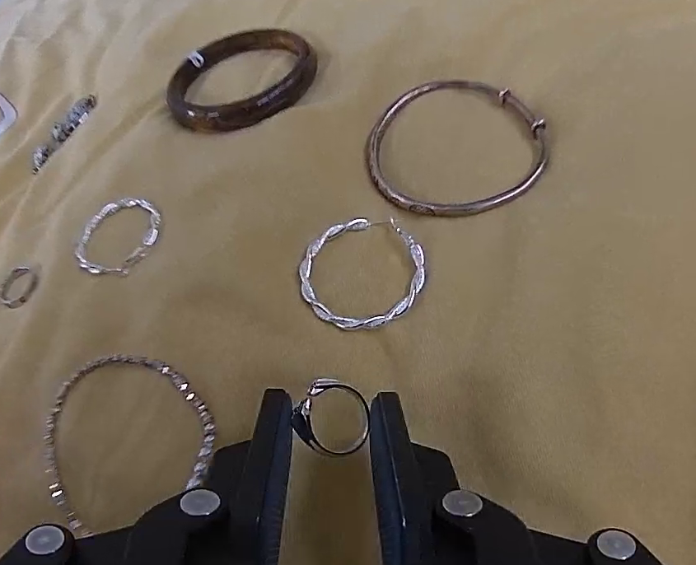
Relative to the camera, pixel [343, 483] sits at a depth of 0.122 metres.
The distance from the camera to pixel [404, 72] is 0.210 metres.
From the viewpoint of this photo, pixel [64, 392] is 0.151 metres away.
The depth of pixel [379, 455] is 0.097 metres.
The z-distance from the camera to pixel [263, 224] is 0.177 metres.
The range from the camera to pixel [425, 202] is 0.168 metres.
